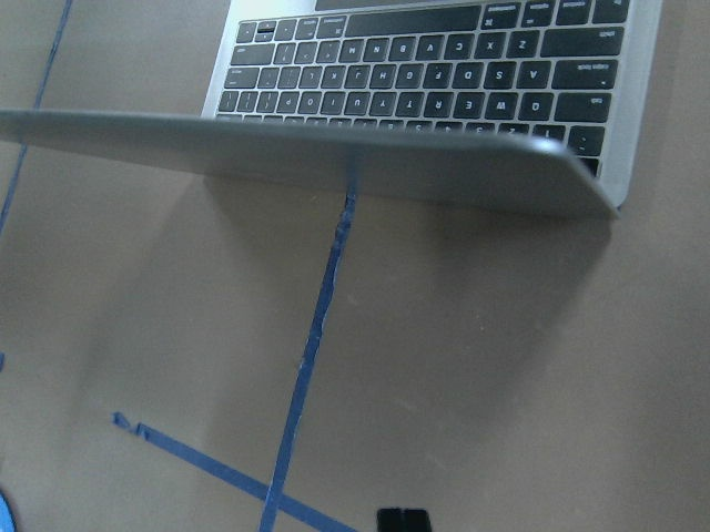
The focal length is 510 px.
Q1. What's the camera's distance to the spot at (435,204)?
[1] 30.7 centimeters
[2] 21.9 centimeters
A1. [1]

Q2. What distance is the spot at (353,202) from the camera at?
[1] 33.4 centimeters
[2] 4.8 centimeters
[3] 17.4 centimeters
[4] 9.1 centimeters
A2. [1]

Q3. Is the spot at (88,423) more in the foreground than the spot at (550,411)?
[1] Yes
[2] No
A3. [2]

Q4. If you stretched a string from the spot at (88,423) straight to the spot at (672,85), how long would it be?
[1] 28.9 centimeters
[2] 46.0 centimeters
A4. [2]

Q5. In the actual world, the spot at (353,202) is how far from the spot at (550,411)?
[1] 17.0 centimeters
[2] 35.8 centimeters
A5. [1]

Q6. How far do you reckon the spot at (435,204) is from the spot at (297,362)?
[1] 13.3 centimeters
[2] 29.2 centimeters
A6. [1]

